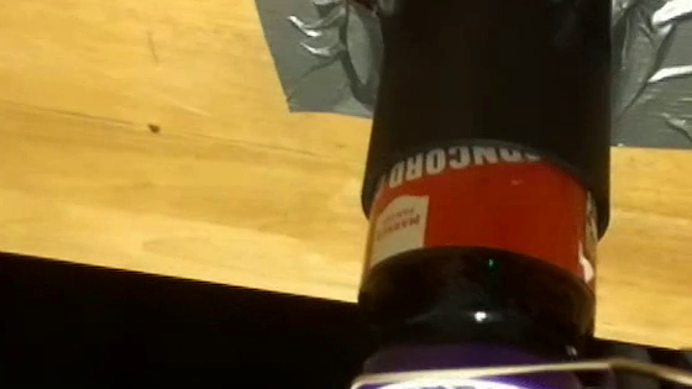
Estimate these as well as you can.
**Does the Concord jar at pixel (493, 211) or point (379, 114) sit farther from the camera?**
It would be point (379, 114).

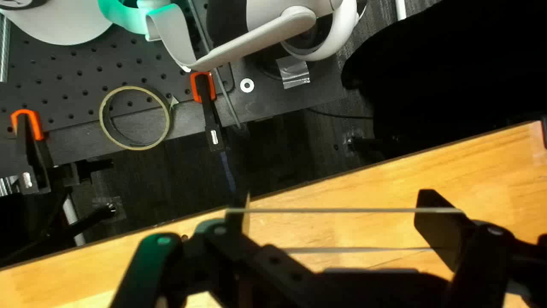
**Does the black perforated board at pixel (72, 85) or point (443, 281) sit farther from the camera?**
It would be the black perforated board at pixel (72, 85).

